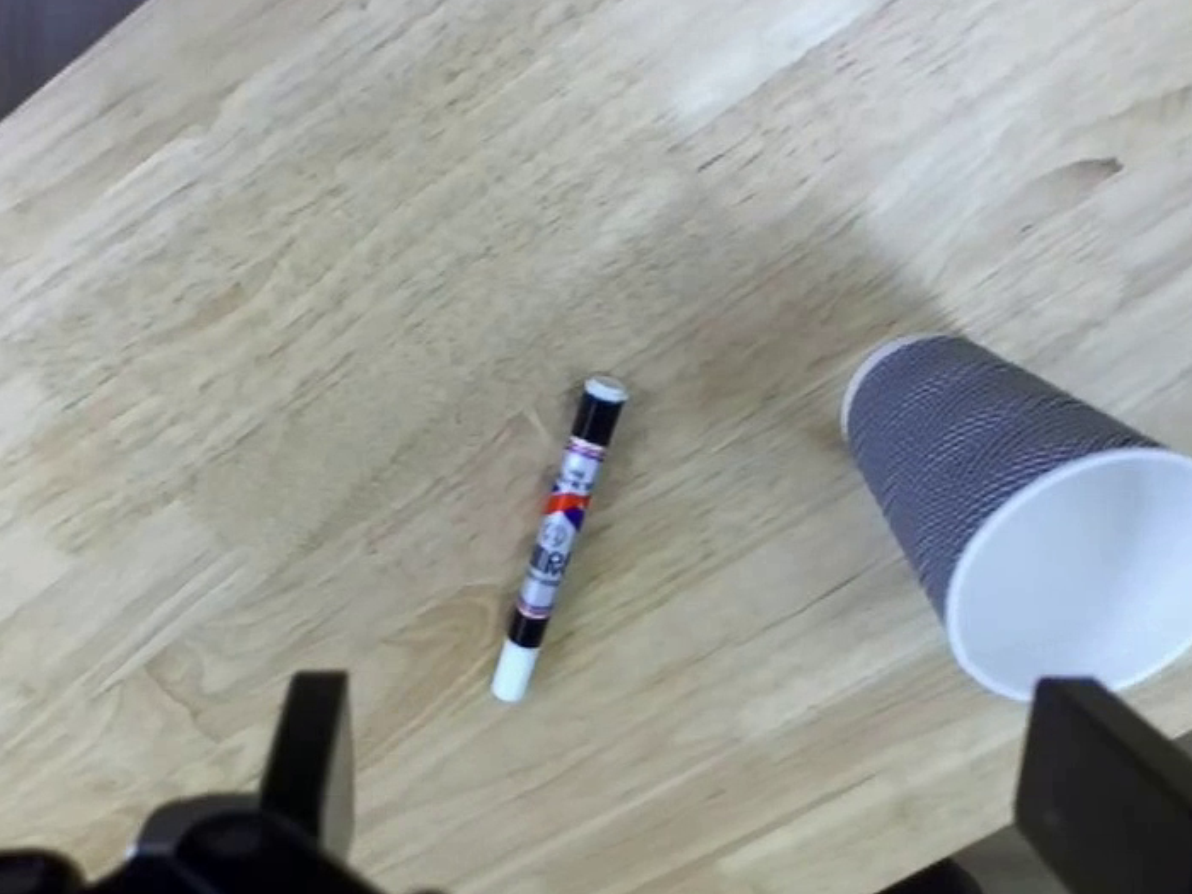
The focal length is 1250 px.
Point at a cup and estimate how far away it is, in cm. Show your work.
Location: (1070, 527)
Endpoints: (953, 653), (1084, 404)
Span in the image = sqrt((1084 - 953)^2 + (653 - 404)^2) = 281 px
Physical span: about 8.5 cm
Distance = focal length * physical span / span in the image = 1250 * 8.5 / 281 = 37.8 cm
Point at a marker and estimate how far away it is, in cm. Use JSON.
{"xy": [600, 390], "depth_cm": 46.0}
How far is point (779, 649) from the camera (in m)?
0.54
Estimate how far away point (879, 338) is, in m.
0.47
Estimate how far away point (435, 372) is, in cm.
46.8
